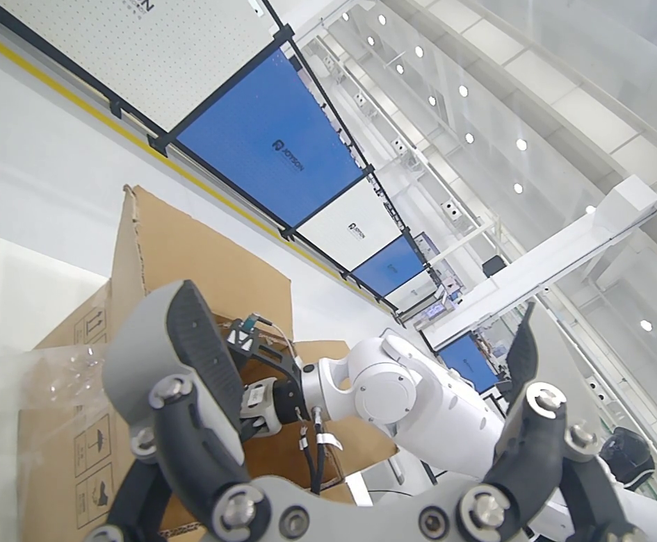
<question>For my depth test, please say which of the surface at <122, 194> and the surface at <258, 205> is the farther object. Use a full sentence.</question>
<answer>As for the surface at <122, 194> and the surface at <258, 205>, the farther away is the surface at <258, 205>.</answer>
<question>Which is nearer to us in this shot, the surface at <263, 357> or the surface at <5, 233>? Use a full sentence.</question>
<answer>The nearer to the camera, of the surface at <263, 357> and the surface at <5, 233>, is the surface at <263, 357>.</answer>
<question>Tell which is farther away: the surface at <371, 137> or the surface at <112, 68>. Use a full sentence.</question>
<answer>As for the surface at <371, 137> and the surface at <112, 68>, the farther away is the surface at <371, 137>.</answer>
<question>What is the distance between the camera and the surface at <310, 253>? Use a full sentence.</question>
<answer>Judging by eye, the surface at <310, 253> is 4.07m from the camera.</answer>
